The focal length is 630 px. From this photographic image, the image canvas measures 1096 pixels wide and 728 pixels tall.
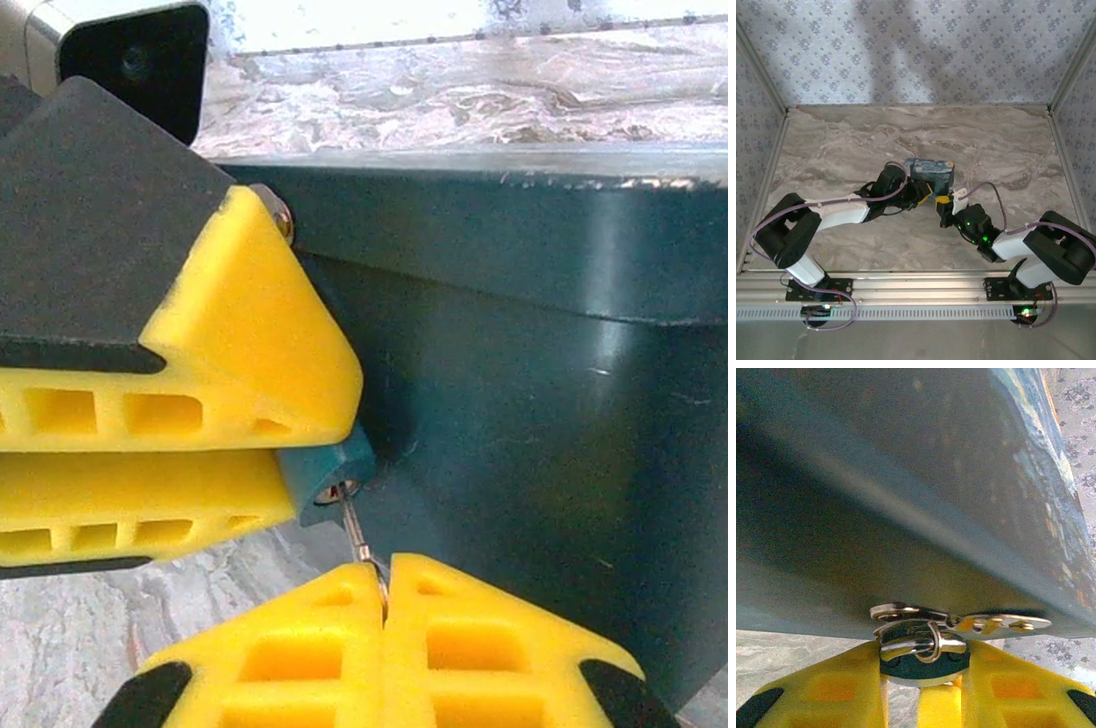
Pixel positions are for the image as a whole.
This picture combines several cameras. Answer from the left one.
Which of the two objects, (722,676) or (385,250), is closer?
(385,250)

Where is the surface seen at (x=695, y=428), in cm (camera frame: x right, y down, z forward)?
(3.8, 0.7, 7.0)

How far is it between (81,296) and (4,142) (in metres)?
0.03

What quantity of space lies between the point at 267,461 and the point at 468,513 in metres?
0.04

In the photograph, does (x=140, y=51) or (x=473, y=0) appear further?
(x=473, y=0)

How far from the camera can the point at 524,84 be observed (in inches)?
17.61

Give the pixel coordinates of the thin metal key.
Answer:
(355,533)

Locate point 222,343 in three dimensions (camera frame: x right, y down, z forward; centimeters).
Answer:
(-1.8, -0.3, 8.2)

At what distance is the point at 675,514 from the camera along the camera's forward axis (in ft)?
0.24

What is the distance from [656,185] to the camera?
5.9cm

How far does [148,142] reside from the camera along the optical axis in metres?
0.10

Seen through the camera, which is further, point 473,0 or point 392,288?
point 473,0

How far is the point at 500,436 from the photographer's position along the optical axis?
0.09m

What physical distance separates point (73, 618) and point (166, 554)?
0.404ft

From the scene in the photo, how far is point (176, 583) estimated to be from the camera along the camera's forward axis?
215mm

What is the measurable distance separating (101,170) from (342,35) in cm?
65.2

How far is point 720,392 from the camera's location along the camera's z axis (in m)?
0.07

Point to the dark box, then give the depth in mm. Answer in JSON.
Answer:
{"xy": [583, 388], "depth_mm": 73}

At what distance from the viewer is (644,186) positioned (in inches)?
2.36

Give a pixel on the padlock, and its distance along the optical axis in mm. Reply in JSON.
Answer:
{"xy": [336, 468], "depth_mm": 101}
